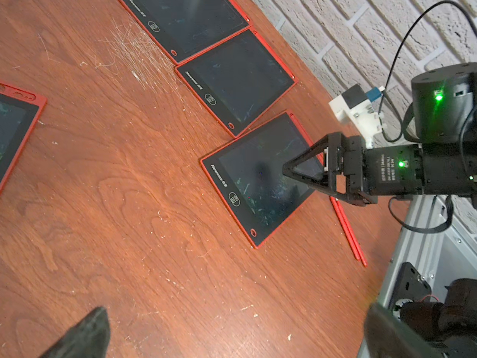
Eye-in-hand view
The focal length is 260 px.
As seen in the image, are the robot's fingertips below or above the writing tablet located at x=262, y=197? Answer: Below.
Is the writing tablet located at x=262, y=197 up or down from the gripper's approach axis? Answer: Down.
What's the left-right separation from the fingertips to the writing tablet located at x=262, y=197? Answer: Right: 3.3 centimeters.
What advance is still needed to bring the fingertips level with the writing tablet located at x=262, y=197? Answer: 26.9 centimeters.
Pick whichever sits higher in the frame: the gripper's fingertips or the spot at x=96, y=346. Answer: The gripper's fingertips.
